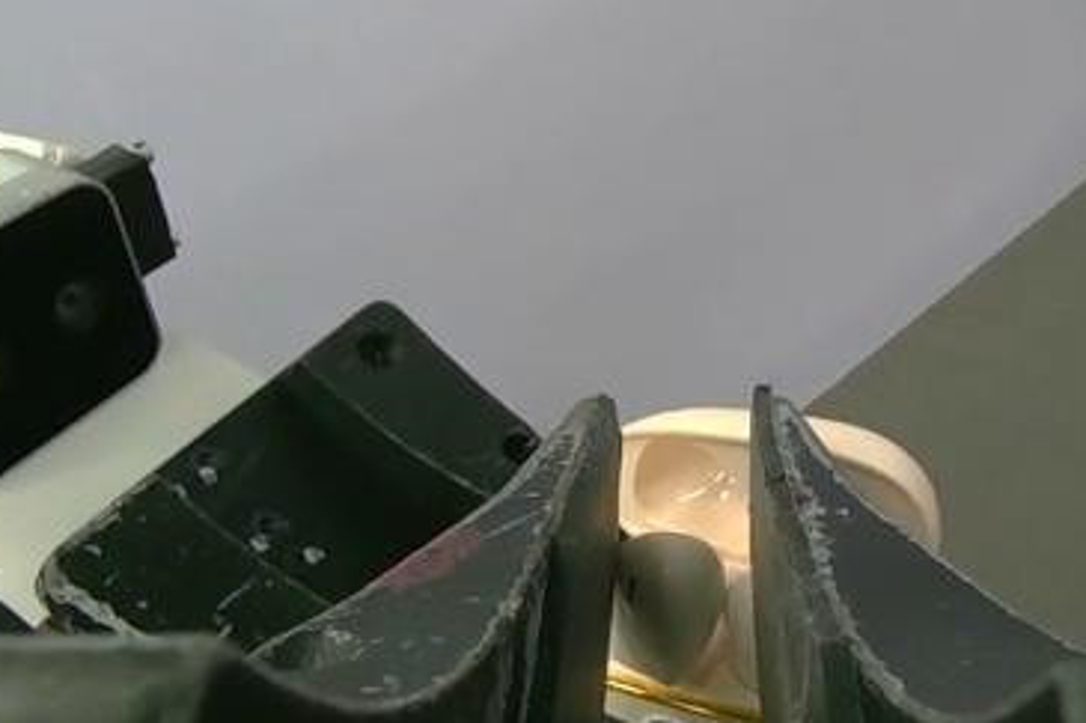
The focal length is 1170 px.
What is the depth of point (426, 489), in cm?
19.8
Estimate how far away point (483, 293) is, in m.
0.673
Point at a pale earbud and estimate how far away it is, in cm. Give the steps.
Location: (667, 611)
Edges: (669, 534), (669, 682)
Apparent size = 682 - 534 = 148 px
Actual size ≈ 1.9 cm
Distance from the camera = focal length · actual size / apparent size = 1170 · 1.9 / 148 = 15.0 cm
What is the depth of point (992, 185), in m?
0.834
